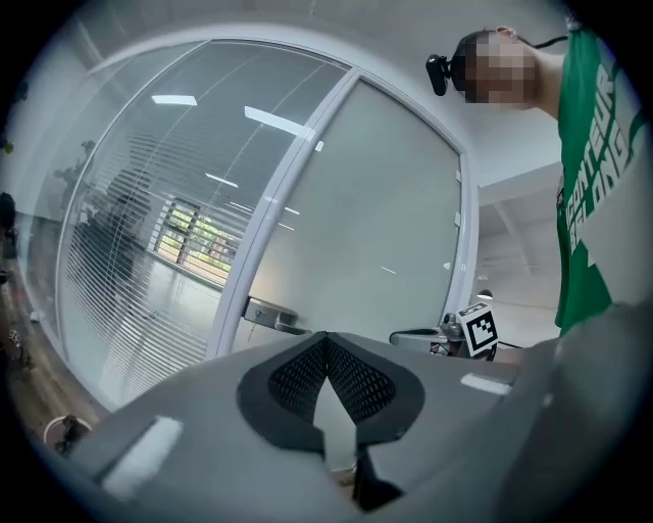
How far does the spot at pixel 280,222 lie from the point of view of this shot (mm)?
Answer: 481 mm
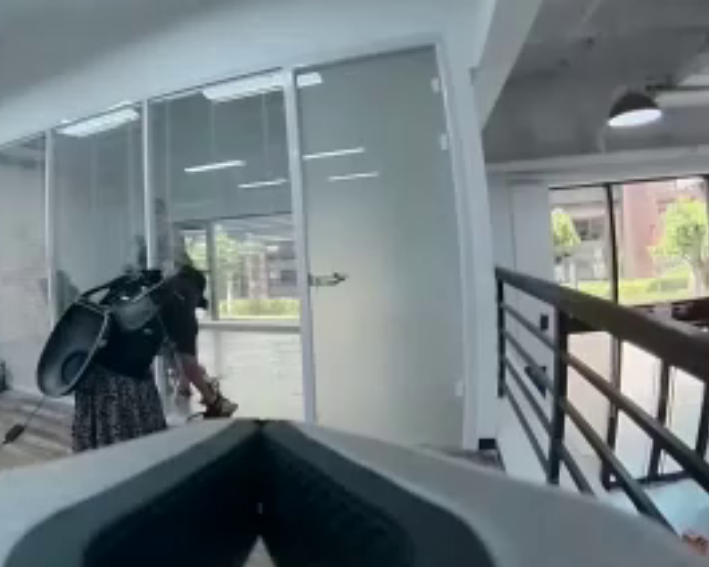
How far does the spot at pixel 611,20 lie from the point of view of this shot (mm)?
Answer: 3383 mm
